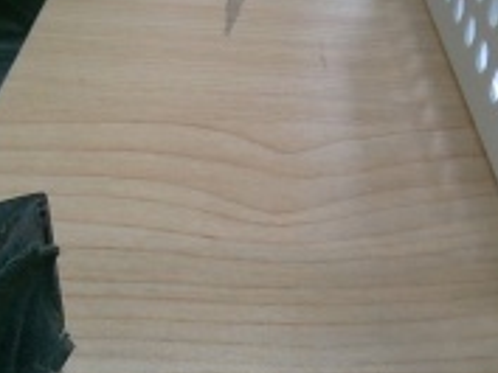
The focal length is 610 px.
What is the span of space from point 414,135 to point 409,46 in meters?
0.054

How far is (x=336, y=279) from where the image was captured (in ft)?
0.491

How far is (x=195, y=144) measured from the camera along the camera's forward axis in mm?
186

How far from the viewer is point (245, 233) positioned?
160 millimetres

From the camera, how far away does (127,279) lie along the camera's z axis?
0.150 meters

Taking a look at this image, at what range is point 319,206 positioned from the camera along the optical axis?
16.8 centimetres

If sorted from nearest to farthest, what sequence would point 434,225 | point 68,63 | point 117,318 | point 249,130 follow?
point 117,318
point 434,225
point 249,130
point 68,63

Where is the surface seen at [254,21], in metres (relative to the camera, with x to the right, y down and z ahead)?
(0.003, -0.064, 0.239)

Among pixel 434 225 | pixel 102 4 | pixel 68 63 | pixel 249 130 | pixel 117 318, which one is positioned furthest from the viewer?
pixel 102 4

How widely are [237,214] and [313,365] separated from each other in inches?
1.93

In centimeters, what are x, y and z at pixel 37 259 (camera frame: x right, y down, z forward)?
(-2.8, 1.0, 8.4)

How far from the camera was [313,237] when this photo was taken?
160 mm

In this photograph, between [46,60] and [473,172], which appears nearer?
[473,172]

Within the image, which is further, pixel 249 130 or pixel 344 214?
pixel 249 130

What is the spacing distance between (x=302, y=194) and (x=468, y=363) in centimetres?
6.4

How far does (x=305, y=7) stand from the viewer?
248 millimetres

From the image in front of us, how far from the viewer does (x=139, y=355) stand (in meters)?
0.135

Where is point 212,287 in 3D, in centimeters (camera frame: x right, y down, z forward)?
(-0.9, 2.5, 14.8)

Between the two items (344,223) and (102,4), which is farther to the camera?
(102,4)

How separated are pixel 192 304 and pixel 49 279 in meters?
0.061

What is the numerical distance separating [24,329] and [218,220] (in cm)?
8.5

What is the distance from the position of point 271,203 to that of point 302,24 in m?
0.098

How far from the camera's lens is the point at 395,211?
0.547 feet
